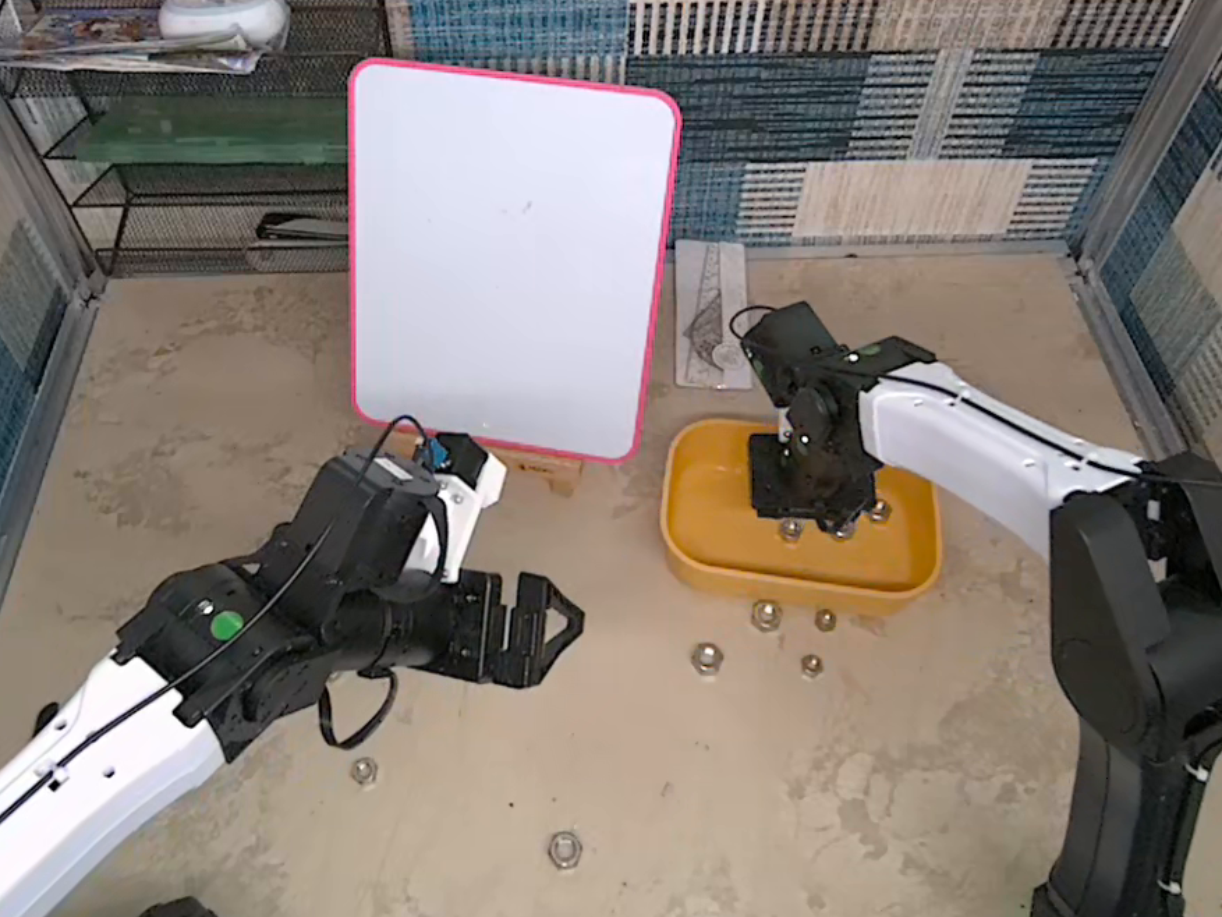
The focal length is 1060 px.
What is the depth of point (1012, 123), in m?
1.147
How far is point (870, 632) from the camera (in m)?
0.943
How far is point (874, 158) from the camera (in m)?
1.172
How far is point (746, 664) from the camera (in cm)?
92.7
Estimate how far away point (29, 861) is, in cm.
43.4
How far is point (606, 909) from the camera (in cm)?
80.2
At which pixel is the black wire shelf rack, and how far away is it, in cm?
(194, 112), 108.4 cm
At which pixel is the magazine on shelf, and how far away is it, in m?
(99, 41), 0.933 m
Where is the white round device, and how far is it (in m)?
(243, 10), 0.903 m
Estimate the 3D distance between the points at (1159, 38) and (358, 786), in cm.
103.5
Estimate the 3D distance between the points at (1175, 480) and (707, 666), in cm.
46.8
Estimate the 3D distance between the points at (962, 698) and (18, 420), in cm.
97.8
